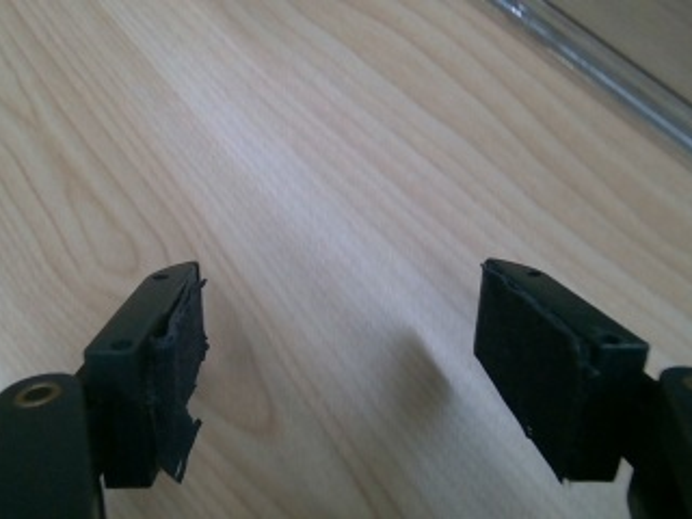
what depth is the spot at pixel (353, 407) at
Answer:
Its depth is about 111 mm.
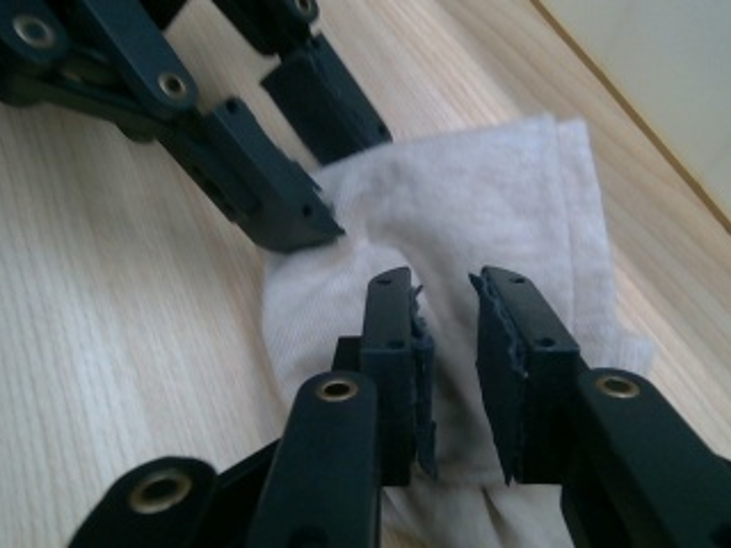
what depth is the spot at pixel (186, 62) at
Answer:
Its depth is about 177 mm.
